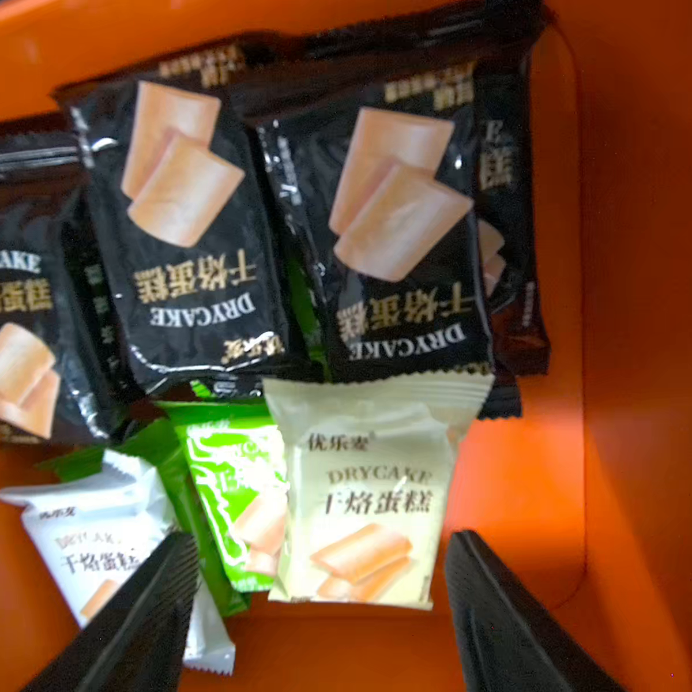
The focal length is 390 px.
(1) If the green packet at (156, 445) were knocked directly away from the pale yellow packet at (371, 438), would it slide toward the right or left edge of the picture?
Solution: Left
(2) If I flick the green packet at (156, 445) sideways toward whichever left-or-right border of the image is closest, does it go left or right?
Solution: Left
